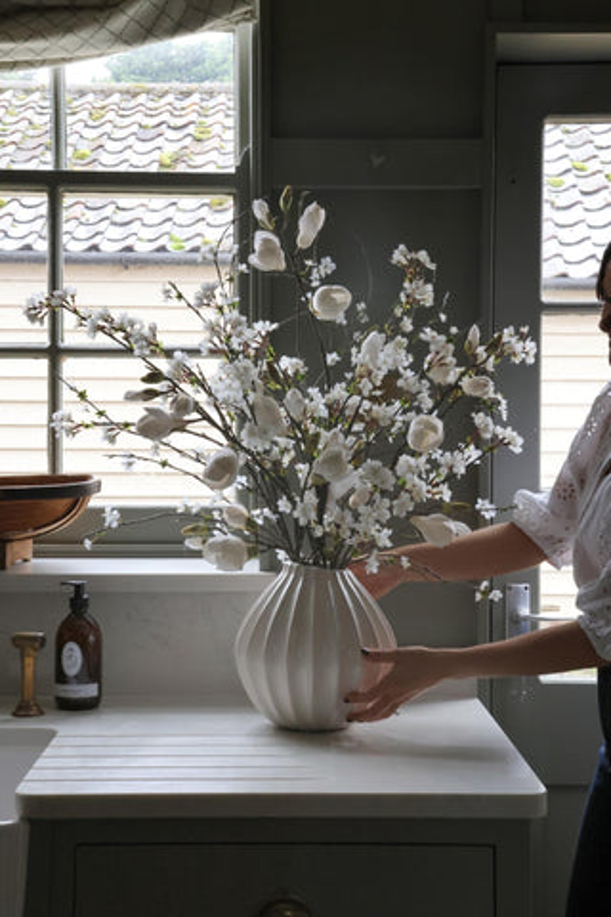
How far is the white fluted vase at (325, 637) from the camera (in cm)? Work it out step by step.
Opposite edges: (354, 576), (263, 716)
True size ≈ 25.4 cm
Size in the image = √((354 − 263)² + (716 − 576)²) = 167 px
Focal length ≈ 1200 px
Depth = focal length × true size / size in the image = 1200 × 25.4 / 167 = 182.5 cm
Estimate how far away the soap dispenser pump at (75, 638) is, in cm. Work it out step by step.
Opposite edges: (78, 581), (78, 711)
True size ≈ 22.3 cm
Size in the image = 711 − 581 = 130 px
Depth = focal length × true size / size in the image = 1200 × 22.3 / 130 = 205.8 cm
